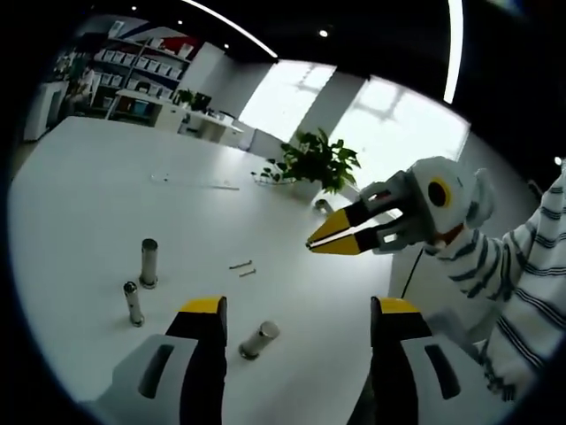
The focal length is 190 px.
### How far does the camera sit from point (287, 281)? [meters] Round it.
I'd say 0.34 m.

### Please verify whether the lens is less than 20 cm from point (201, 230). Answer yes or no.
No.

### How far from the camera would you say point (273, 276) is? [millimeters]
It's roughly 325 mm from the lens.

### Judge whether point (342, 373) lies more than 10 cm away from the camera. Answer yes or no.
Yes.

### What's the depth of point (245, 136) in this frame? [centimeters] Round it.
Looks like 370 cm.

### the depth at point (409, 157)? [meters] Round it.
About 2.07 m.

